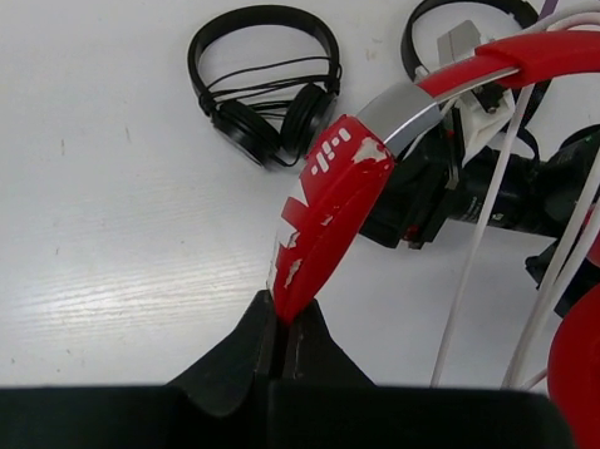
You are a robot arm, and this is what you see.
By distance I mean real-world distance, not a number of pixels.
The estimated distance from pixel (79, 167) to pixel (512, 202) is 39.7 cm.
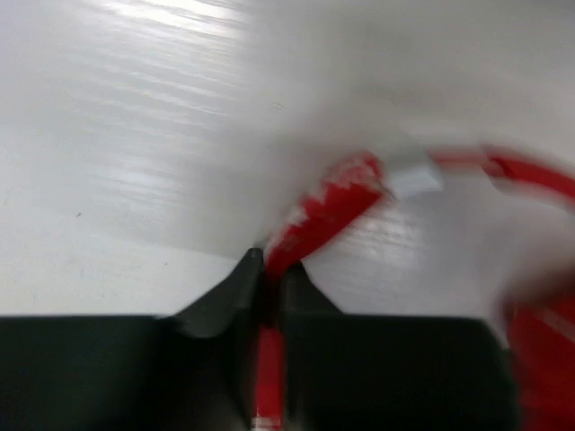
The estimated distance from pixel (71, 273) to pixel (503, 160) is 18.1 cm.
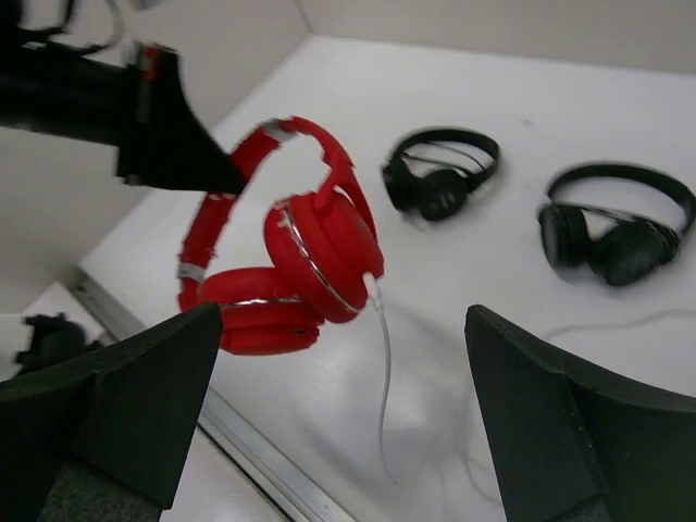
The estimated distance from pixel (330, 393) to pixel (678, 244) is 39.0 cm.
